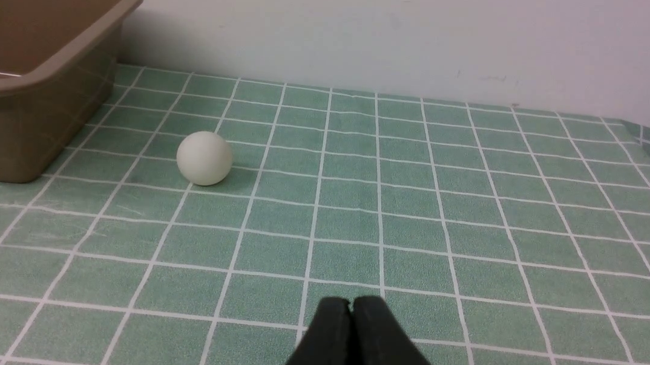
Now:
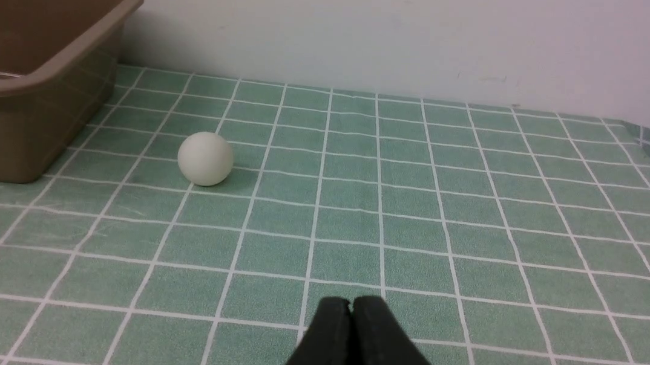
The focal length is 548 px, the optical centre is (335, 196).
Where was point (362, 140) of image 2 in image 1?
[361, 139]
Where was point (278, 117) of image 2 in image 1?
[278, 117]
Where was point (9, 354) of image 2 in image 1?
[8, 354]
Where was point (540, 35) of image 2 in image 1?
[539, 35]
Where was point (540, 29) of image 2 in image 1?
[540, 28]
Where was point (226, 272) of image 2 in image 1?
[225, 272]
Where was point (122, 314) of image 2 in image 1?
[121, 314]
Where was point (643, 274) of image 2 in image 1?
[643, 273]
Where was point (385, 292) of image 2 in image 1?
[384, 292]
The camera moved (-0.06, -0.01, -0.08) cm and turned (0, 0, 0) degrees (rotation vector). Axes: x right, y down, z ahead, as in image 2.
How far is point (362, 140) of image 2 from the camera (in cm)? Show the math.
In image 1: (361, 139)
Lens distortion: small
Without the rotation = (361, 139) rotated by (0, 0, 0) degrees = (361, 139)
Disparity in x = 361 − 362 = -1 px, too small to triangulate
Estimated depth ≈ 50.7 cm
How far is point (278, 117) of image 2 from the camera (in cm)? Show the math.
In image 1: (278, 117)
Lens distortion: small
Without the rotation = (278, 117) rotated by (0, 0, 0) degrees = (278, 117)
Disparity in x = 278 − 278 = 0 px, too small to triangulate
Estimated depth ≈ 52.7 cm
